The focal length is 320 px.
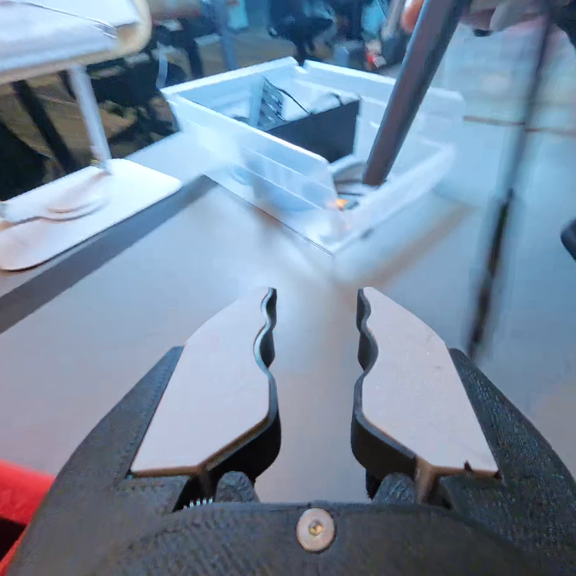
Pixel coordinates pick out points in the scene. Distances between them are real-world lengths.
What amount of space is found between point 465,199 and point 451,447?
407mm

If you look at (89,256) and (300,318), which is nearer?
(300,318)

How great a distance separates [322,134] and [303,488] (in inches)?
15.88

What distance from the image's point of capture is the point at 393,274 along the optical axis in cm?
30.6

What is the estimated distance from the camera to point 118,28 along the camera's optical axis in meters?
0.385

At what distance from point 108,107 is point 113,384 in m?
2.376

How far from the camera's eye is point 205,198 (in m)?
0.441

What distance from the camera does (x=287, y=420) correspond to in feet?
0.699

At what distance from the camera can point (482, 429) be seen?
64 mm

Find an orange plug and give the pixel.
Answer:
(340,203)

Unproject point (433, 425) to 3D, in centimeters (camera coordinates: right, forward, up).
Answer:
(3.3, 6.6, -3.1)

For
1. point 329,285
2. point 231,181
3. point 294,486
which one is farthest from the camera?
point 231,181

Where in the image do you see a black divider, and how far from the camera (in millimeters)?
(320, 131), 420 millimeters

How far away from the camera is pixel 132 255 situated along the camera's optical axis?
1.195 feet

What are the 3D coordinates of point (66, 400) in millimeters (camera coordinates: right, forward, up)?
(-160, 243, -83)

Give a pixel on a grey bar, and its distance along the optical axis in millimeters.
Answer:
(406, 78), 148 millimeters

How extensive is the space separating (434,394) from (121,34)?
485mm

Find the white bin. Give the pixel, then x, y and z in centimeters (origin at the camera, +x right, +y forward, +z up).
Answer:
(279,176), at (-0.6, 33.0, 11.0)

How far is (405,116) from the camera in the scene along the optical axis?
0.517 ft

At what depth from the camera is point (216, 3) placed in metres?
0.657

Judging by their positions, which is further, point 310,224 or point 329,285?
point 310,224

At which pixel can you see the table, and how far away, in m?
[144,323], 0.290 m
